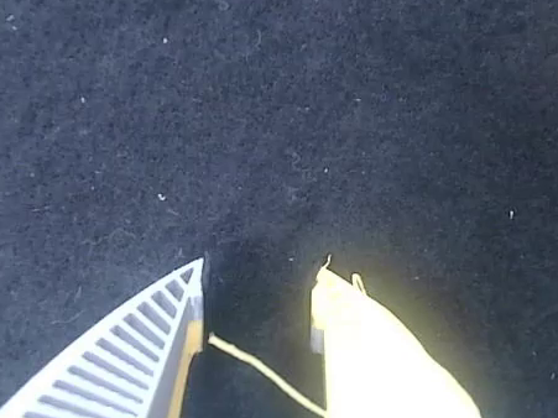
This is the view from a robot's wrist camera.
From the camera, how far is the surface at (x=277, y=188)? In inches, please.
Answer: 5.1 inches.
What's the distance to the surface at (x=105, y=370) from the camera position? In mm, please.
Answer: 92 millimetres.
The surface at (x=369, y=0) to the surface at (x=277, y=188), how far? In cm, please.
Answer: 5.5 centimetres.
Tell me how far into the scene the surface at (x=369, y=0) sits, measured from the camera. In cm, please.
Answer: 14.3 centimetres.
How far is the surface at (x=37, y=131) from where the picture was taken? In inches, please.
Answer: 4.9 inches.
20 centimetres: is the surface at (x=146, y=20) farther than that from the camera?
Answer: No.
